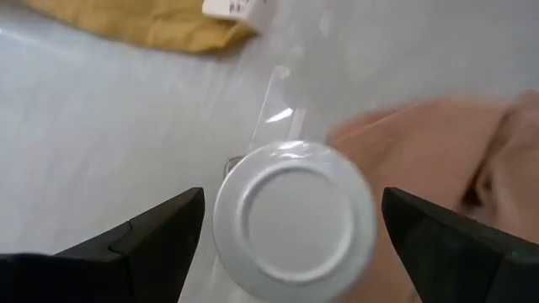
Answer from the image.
How should I move — left/right, up/down — so the gripper aims at the mustard cloth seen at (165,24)? I need it in millimetres.
Left: 82 millimetres and up: 75 millimetres.
how much further does the gripper need to advance to be level with the mustard cloth
I need it in millimetres.
106 millimetres.
